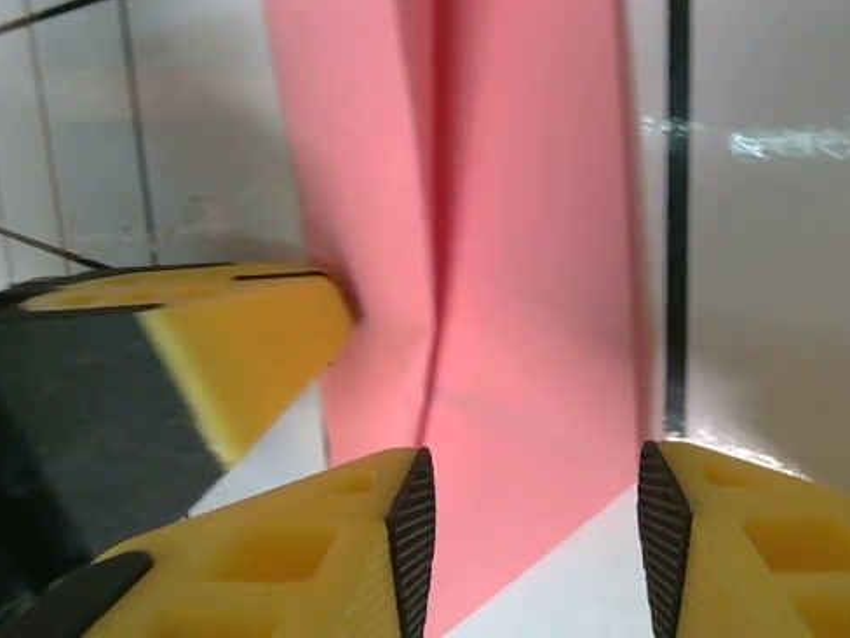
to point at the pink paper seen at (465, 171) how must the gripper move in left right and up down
1.3 cm to the left and 2.4 cm up, then it's aligned.

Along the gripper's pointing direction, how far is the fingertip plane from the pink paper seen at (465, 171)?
5.3 cm.

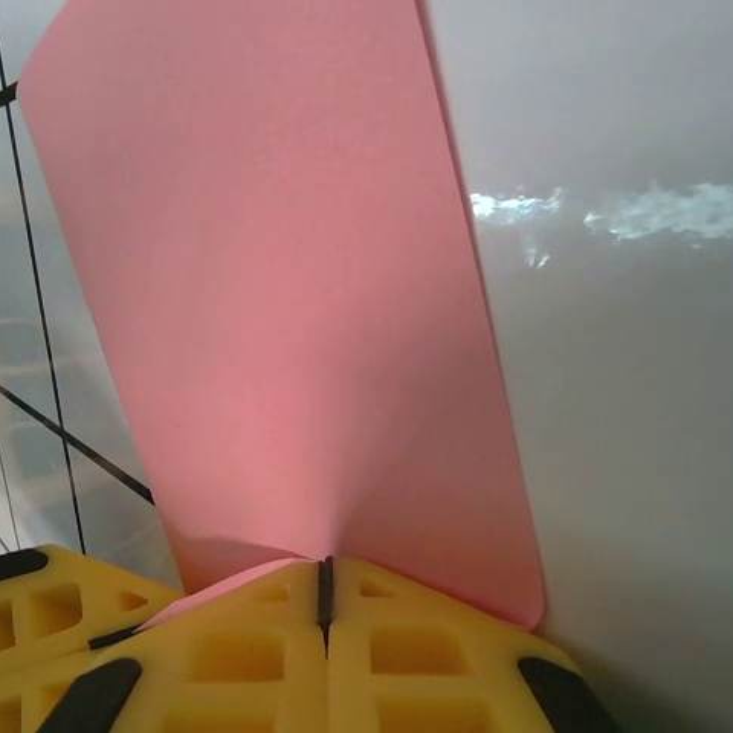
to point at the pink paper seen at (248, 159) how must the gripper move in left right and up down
1.2 cm to the left and 6.1 cm up, then it's aligned.

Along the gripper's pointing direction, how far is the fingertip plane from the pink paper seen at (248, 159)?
2.5 cm.

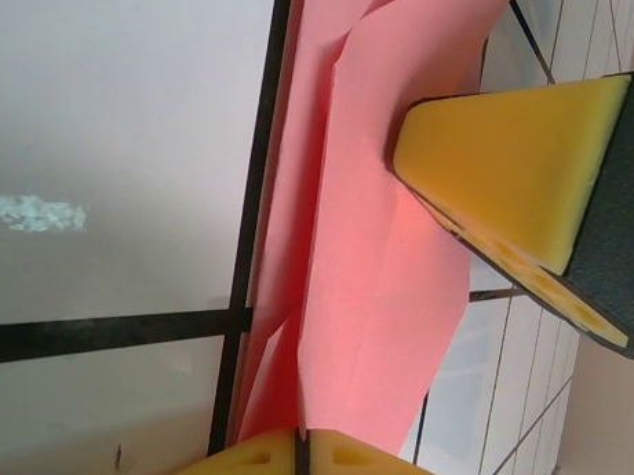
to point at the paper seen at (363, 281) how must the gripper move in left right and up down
1.3 cm to the right and 1.7 cm up, then it's aligned.

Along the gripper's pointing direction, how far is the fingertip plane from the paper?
3.1 cm.

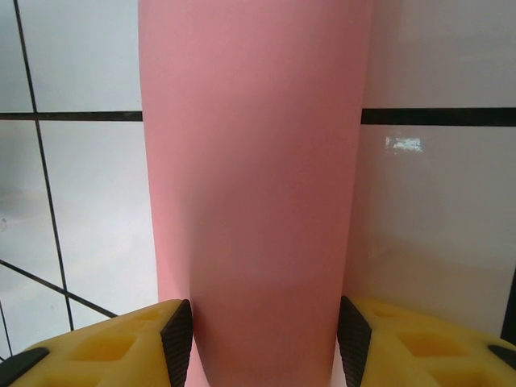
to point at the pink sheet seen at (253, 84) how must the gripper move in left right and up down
0.3 cm to the left and 6.2 cm up, then it's aligned.

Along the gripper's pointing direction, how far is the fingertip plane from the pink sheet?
1.5 cm.

